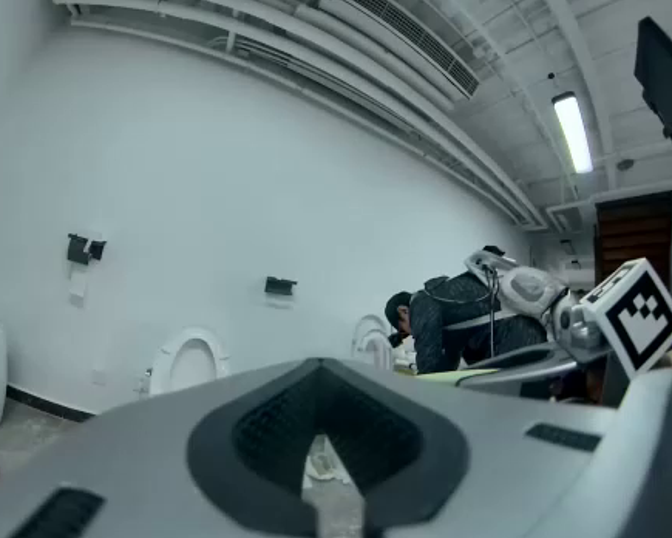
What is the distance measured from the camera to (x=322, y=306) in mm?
1619

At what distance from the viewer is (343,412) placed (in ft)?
0.298

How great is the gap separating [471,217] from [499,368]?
312.9cm

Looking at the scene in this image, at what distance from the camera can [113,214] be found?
3.114ft

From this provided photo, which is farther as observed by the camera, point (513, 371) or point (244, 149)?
point (244, 149)

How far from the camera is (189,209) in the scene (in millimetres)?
1178

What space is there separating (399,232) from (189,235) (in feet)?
5.419

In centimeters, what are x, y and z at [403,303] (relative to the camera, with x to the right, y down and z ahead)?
(33.2, 17.3, 112.3)

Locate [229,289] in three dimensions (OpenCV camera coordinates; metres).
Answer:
(-0.631, 0.132, 1.307)

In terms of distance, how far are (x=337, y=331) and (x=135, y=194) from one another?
1580 mm

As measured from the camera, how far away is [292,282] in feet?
4.666

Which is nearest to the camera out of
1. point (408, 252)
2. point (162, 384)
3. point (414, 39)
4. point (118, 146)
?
point (162, 384)

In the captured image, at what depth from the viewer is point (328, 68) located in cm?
128.5

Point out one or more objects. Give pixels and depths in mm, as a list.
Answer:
- toilet [189, 356]: 933 mm

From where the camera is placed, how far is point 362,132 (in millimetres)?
1865

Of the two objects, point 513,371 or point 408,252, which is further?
point 408,252

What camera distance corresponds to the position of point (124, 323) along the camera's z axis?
0.995m

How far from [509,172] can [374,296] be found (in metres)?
2.719
